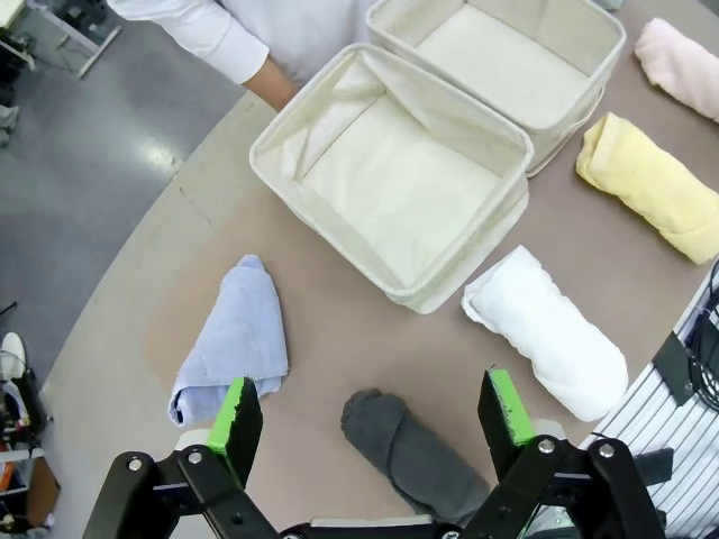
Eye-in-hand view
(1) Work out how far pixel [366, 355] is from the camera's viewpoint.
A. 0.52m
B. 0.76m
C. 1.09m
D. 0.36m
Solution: A. 0.52m
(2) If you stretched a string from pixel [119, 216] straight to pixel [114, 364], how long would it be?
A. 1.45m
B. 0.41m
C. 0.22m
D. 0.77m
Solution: D. 0.77m
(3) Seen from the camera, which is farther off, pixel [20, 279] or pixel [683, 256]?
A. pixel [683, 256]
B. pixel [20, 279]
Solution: B. pixel [20, 279]
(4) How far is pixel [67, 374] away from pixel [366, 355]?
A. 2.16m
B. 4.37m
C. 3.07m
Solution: A. 2.16m
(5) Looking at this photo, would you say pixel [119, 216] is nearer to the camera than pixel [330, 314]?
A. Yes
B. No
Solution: B. No
